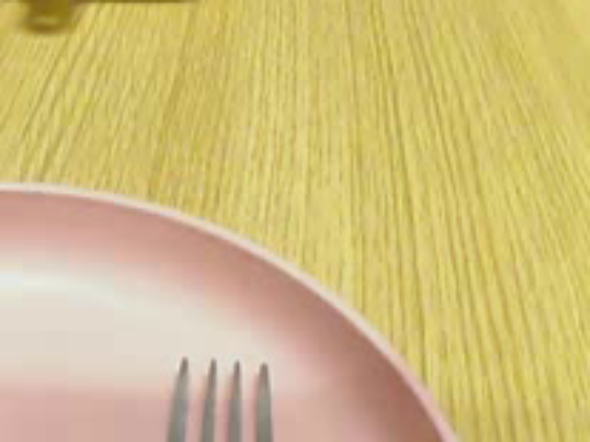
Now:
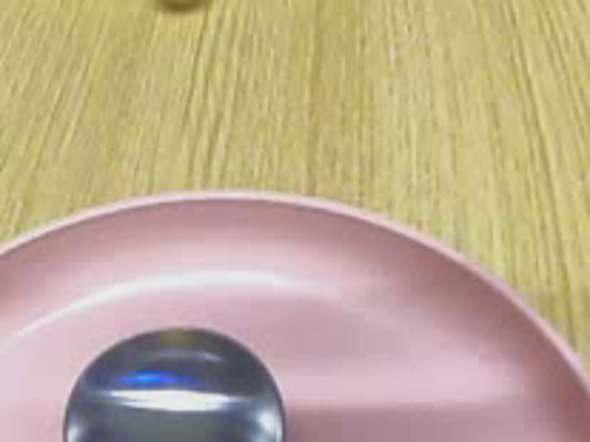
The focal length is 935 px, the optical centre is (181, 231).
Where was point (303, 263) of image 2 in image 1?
[120, 274]
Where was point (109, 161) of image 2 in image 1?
out of view
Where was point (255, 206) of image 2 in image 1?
[74, 204]
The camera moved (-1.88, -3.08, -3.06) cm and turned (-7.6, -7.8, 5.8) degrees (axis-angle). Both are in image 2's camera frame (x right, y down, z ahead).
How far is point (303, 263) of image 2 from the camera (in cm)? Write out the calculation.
Match in image 1: (120, 274)
Lens distortion: small
Corrected for the turn = (120, 274) rotated by (7.6, 7.8, -5.8) degrees = (246, 149)
Disparity in y = 149 − 263 = -114 px
Pixels from centre = 149 − 231 = -82 px
Depth = (focal length × move down − pixels from centre × move ahead) / disparity = (935 × (-3.08) − (-82) × (-3.06)) / (-114) = (-2879.8 − 250.92) / (-114) = -3130.72 / (-114) = 27.5 cm
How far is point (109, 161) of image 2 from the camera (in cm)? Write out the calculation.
Match in image 1: out of view, so can't triangulate
Depth ≈ 33.4 cm
